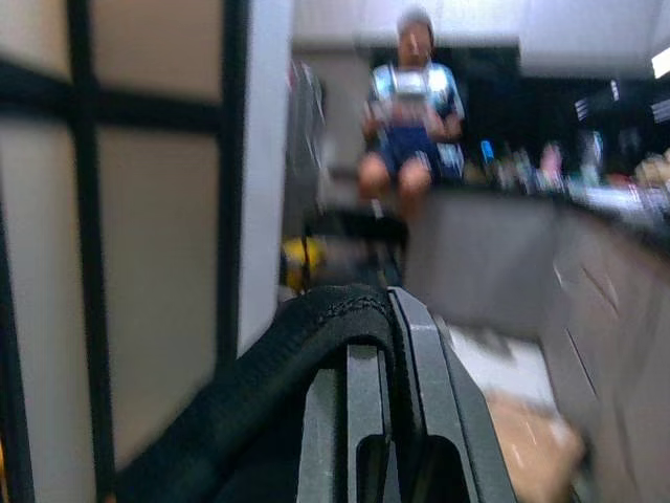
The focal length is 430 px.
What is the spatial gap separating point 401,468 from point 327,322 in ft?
0.10

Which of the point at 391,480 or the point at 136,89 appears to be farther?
the point at 136,89

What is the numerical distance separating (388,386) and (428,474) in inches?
0.63

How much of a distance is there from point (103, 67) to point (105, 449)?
0.79 meters

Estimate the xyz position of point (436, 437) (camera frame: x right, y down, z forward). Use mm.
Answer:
(16, 30, 66)

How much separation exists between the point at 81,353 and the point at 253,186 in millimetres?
551

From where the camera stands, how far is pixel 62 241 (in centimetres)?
78.0

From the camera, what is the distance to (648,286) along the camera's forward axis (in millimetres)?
927

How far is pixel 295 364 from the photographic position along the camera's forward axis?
8.1 cm

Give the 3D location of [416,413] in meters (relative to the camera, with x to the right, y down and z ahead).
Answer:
(0.013, 0.028, 0.070)

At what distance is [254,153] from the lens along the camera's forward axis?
3.609 ft

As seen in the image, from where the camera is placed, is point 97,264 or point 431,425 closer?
point 431,425

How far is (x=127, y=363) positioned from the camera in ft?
3.05

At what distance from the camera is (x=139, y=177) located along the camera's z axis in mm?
858

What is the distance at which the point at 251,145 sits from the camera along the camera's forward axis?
1.08 metres

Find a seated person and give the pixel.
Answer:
[410, 104]

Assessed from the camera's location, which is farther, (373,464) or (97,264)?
(97,264)

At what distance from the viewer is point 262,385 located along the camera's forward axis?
0.268ft
